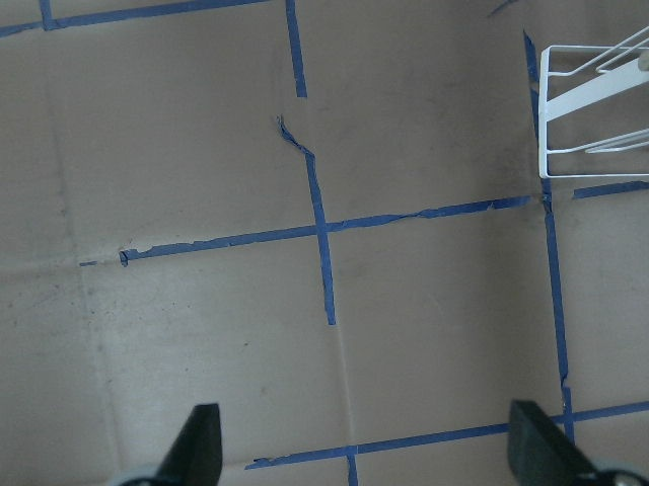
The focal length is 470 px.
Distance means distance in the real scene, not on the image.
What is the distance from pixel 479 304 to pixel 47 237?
1.475ft

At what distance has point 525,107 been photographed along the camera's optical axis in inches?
18.92

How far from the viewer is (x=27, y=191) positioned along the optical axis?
47.2 centimetres

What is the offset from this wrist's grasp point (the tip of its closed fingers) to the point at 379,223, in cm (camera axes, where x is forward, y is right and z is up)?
(32.4, 4.0, 7.7)

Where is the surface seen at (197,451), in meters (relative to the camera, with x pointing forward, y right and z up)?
(0.119, -0.034, -0.054)

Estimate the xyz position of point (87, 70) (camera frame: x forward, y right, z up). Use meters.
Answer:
(0.466, -0.242, 0.170)

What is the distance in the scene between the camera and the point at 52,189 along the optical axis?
47.2 centimetres

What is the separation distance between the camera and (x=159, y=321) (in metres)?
0.483

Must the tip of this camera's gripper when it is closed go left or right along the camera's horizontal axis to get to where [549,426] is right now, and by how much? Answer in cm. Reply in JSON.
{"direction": "right", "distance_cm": 4.8}

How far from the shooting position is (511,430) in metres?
0.144

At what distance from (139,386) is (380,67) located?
0.412 meters

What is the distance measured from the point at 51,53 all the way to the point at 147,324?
0.289 meters

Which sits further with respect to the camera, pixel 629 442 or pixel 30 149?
pixel 629 442

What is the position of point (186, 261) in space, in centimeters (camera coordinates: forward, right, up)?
(48.1, -14.8, -2.2)

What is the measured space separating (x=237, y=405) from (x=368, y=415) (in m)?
0.138

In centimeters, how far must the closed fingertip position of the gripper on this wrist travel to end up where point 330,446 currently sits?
37.3

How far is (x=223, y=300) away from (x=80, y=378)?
170 mm

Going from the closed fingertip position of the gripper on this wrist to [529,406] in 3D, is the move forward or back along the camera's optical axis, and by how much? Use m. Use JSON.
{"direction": "back", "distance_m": 0.020}

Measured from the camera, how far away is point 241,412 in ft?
1.613

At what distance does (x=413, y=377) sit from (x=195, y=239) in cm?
26.9

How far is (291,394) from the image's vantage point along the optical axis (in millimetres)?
492

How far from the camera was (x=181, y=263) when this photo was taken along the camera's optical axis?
48.0cm

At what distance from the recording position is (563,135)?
1.583 ft
